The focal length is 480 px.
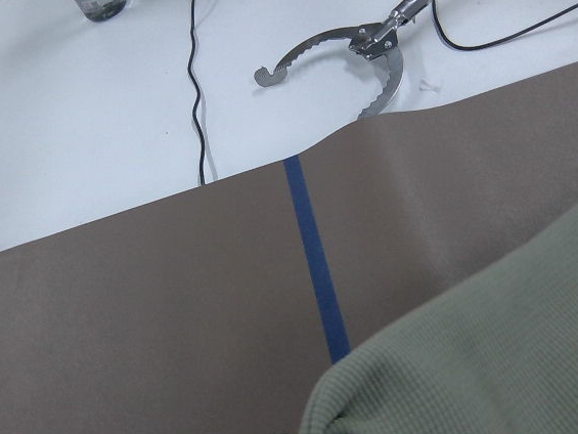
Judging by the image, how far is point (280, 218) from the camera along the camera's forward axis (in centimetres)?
27.6

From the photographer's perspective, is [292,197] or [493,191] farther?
[292,197]

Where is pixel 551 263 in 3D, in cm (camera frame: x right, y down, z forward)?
(11.6, 2.1, 21.3)

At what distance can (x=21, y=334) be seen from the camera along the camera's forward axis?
282 mm

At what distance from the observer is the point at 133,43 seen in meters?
0.625

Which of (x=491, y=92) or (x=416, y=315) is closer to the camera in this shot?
(x=416, y=315)

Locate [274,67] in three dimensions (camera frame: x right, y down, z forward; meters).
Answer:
(-0.016, -0.165, 0.519)

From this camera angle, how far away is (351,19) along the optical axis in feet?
1.734

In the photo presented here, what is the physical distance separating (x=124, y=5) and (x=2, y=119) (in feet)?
0.781

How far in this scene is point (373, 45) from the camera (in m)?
0.459

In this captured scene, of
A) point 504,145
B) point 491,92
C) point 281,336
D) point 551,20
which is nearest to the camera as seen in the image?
point 281,336

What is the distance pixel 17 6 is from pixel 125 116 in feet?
1.428

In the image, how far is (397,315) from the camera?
0.745 ft

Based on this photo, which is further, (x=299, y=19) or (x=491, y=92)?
(x=299, y=19)

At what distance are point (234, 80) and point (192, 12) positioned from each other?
171 mm

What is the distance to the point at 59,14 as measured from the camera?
2.385ft

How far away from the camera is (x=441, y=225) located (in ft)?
0.808

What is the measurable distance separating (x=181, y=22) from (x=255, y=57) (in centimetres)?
15.4

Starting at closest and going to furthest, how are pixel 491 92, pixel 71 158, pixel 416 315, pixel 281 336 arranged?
1. pixel 416 315
2. pixel 281 336
3. pixel 491 92
4. pixel 71 158

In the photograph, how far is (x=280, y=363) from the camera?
0.230 m

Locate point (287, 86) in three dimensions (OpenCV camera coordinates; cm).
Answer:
(-0.1, -13.6, 49.5)

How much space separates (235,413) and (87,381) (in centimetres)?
8.9

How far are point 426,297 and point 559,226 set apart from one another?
69 millimetres
